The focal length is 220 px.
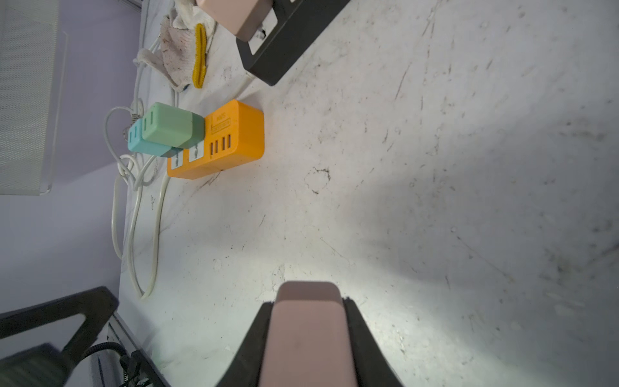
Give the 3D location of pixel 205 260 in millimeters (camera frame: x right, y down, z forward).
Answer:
(-125, 86, 272)

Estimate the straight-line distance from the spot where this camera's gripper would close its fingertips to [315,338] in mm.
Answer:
28

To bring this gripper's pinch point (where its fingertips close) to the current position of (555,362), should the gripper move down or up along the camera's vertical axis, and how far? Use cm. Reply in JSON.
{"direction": "down", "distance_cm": 1.9}

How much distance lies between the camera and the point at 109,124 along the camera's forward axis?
1.668 ft

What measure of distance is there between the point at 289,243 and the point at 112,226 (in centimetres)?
48.1

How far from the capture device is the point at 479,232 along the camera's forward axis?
4.38 inches

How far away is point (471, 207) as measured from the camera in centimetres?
11.4

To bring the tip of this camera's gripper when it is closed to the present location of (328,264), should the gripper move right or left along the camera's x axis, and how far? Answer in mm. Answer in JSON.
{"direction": "right", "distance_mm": 18}

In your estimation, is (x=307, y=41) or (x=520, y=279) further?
(x=307, y=41)

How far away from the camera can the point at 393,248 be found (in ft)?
0.446

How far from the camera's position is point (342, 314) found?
0.075m

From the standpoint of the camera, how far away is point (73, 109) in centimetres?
48.2

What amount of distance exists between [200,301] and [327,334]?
0.264m

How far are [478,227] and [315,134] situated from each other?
0.122 metres

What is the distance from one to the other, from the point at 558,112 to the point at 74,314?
261 millimetres

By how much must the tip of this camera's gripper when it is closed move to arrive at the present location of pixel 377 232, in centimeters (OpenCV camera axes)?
(4.8, -2.2, 4.9)

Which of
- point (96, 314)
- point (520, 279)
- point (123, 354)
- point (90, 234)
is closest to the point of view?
point (520, 279)

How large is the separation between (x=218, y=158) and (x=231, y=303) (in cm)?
14.4

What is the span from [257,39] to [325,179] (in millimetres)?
128

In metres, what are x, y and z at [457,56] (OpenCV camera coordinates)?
(0.086, -0.069, 0.123)

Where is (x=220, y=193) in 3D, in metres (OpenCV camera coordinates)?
(-0.101, 0.007, 0.262)

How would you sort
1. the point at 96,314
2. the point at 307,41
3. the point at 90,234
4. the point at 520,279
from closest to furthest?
the point at 520,279 < the point at 96,314 < the point at 307,41 < the point at 90,234

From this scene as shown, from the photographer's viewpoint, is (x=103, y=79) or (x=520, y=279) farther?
(x=103, y=79)

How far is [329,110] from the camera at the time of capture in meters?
0.174

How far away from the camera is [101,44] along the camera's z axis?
51.9cm

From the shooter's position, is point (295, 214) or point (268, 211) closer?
point (295, 214)

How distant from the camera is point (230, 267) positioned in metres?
0.239
